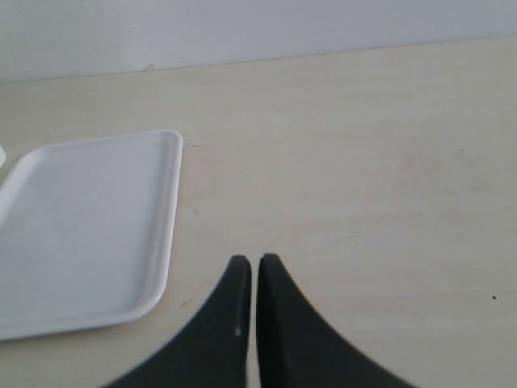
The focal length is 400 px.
[request] what's the forward distance to the tray at pixel (81, 227) from the fingertips along the tool axis
Use millimetres.
[reply] 245 millimeters
[request] Quick one: lateral offset from the jaws to the tray at pixel (81, 227)? Use millimetres.
[reply] Left: 165 millimeters
